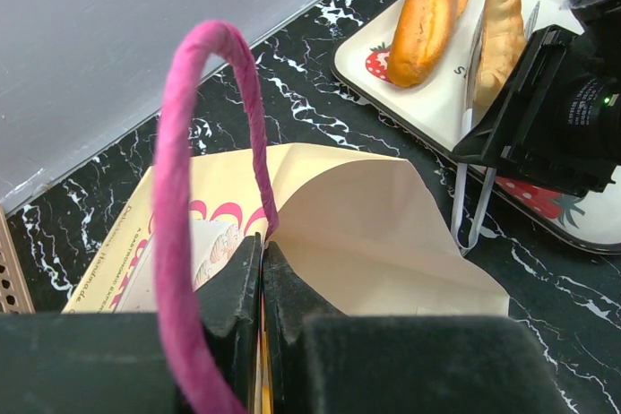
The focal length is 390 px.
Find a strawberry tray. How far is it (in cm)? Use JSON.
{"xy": [601, 221], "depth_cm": 33.0}
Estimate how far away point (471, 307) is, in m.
0.21
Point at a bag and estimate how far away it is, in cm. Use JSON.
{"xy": [338, 202], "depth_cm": 16.3}
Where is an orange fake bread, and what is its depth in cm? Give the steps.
Location: (427, 19)
Edge pixels: (398, 22), (449, 39)
Size in the image = sqrt((449 - 398)^2 + (39 - 22)^2) = 54 px
Actual size: about 5.7 cm
Distance = focal length * actual size / size in the image = 390 * 5.7 / 54 = 41.2 cm
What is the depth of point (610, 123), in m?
0.22
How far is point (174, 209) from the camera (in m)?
0.05
